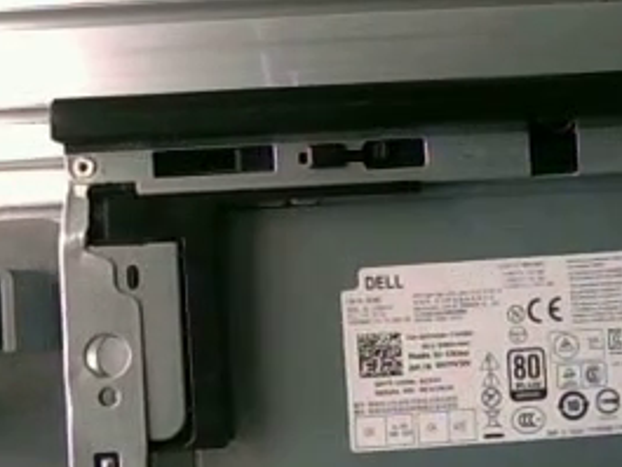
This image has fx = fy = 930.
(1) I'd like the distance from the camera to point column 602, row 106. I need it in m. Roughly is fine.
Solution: 0.20 m
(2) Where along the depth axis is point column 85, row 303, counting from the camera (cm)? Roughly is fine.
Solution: 20 cm
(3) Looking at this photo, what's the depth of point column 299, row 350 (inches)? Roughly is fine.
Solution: 8 in
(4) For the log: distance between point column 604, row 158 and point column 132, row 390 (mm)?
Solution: 116 mm
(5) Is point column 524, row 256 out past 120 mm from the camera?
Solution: yes
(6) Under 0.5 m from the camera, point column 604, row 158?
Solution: yes
